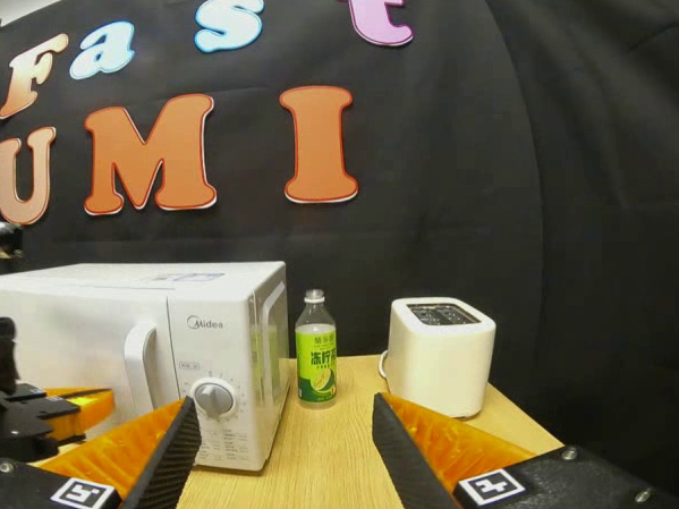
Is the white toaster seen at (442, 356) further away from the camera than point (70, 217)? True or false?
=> False.
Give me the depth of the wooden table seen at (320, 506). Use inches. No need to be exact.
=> ~11 inches.
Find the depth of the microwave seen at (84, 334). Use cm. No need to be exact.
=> ~30 centimeters.
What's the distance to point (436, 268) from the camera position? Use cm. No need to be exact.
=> ~78 centimeters.
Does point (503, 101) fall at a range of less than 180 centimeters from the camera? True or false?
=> True.
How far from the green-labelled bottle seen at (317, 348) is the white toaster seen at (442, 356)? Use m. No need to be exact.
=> ~0.18 meters.
